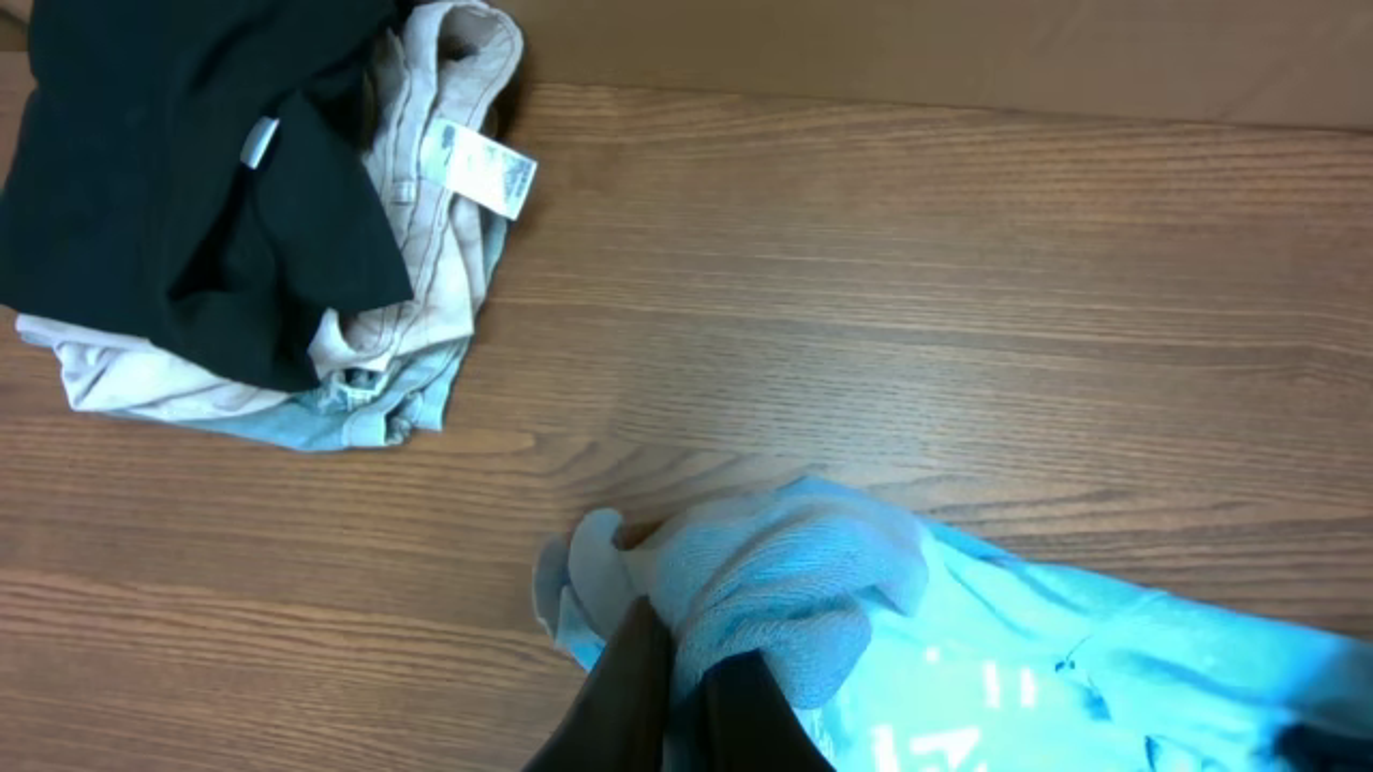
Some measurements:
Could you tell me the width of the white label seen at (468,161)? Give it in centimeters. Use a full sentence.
To fit around the white label seen at (468,161), the fingers should spread 3.5 cm.
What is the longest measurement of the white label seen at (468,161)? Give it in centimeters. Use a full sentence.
The overall length of the white label seen at (468,161) works out to 6.6 cm.
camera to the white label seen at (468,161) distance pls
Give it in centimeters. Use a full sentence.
The camera depth at the white label seen at (468,161) is 40.6 cm.
